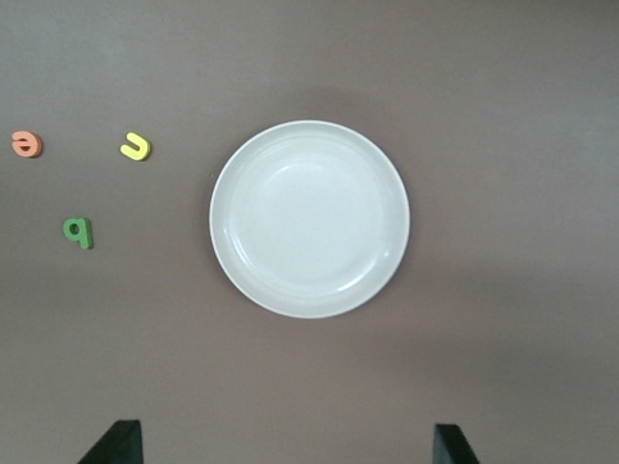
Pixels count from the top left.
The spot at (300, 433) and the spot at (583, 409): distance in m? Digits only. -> 0.325
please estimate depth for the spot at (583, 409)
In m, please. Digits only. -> 0.543
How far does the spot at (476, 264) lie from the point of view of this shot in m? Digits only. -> 0.521
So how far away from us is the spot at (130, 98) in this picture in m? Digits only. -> 0.505
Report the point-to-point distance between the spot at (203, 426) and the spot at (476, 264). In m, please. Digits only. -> 0.355
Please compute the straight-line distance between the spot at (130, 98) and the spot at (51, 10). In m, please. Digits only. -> 0.108
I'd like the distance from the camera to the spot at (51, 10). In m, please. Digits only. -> 0.494
